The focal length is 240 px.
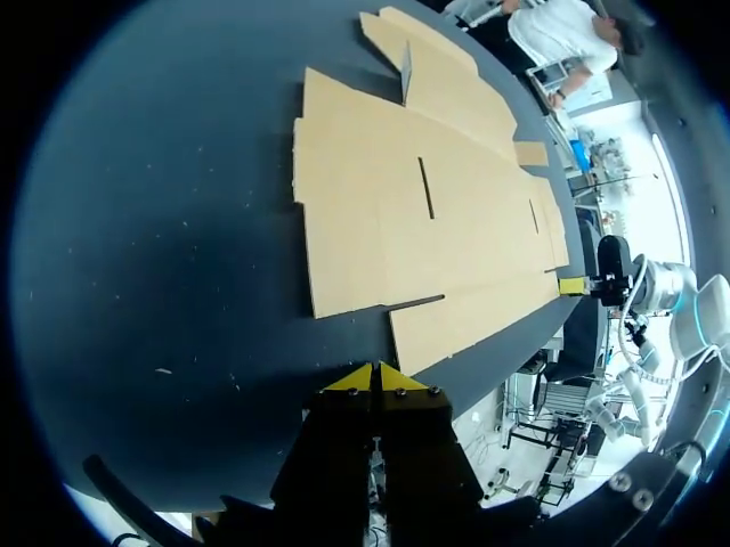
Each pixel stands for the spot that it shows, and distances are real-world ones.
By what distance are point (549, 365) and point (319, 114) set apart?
142.5 centimetres

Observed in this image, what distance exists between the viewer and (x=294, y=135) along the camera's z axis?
9.7cm

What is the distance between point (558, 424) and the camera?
1.509 m

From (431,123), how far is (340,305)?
158 mm

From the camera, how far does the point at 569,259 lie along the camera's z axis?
361 mm

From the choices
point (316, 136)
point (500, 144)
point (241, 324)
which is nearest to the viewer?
point (241, 324)

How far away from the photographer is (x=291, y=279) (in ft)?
0.320

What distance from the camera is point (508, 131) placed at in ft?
0.830

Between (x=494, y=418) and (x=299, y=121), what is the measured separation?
202.2 cm

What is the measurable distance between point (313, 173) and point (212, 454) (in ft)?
0.460

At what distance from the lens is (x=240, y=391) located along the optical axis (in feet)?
0.265

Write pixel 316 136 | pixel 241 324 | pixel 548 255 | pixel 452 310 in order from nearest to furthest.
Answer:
pixel 241 324
pixel 316 136
pixel 452 310
pixel 548 255

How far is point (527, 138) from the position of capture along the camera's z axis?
310 mm

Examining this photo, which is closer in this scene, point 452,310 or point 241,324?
point 241,324

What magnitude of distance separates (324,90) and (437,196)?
10.1cm

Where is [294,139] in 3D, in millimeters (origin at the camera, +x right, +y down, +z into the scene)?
(-39, -69, 98)

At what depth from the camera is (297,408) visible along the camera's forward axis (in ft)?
0.304

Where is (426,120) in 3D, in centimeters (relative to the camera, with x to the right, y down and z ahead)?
(4.0, -12.7, 15.5)

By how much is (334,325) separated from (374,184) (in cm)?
7.7

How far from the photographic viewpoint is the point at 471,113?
0.200 meters

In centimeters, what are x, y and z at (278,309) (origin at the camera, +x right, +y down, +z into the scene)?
(-4.0, 1.1, 9.4)

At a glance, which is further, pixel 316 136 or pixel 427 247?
pixel 427 247
